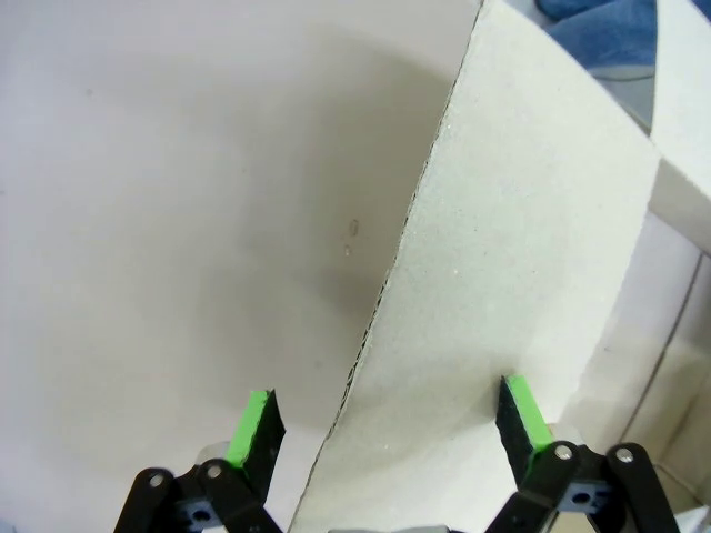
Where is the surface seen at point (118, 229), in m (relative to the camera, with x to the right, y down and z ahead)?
(-0.146, -0.027, 0.218)

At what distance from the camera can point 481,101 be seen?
0.348 ft

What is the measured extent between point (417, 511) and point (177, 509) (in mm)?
99

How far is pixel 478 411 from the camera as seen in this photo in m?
0.137

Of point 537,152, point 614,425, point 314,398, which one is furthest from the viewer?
point 614,425

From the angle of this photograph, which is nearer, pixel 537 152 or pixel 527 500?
pixel 527 500

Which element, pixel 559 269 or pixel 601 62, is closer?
pixel 559 269

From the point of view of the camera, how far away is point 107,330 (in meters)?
0.231

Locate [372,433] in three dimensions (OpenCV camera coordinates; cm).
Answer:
(0.6, 5.3, 12.6)

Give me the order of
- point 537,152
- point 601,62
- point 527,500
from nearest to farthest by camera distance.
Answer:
point 527,500 → point 537,152 → point 601,62

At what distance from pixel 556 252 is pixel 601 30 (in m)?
0.176

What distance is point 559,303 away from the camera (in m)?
0.135

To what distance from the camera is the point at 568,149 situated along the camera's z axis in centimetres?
11.9

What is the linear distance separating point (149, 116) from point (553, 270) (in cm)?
22.6

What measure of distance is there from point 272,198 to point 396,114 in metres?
0.088

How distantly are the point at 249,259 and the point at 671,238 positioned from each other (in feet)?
1.146

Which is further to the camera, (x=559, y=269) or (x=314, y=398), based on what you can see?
(x=314, y=398)

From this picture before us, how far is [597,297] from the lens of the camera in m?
0.142

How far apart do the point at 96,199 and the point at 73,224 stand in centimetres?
2.4

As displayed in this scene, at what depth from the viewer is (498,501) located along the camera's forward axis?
156 mm

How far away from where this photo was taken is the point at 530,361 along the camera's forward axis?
138 mm

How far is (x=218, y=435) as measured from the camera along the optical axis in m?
0.260

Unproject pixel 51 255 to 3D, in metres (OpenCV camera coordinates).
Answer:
(-0.201, -0.011, 0.214)
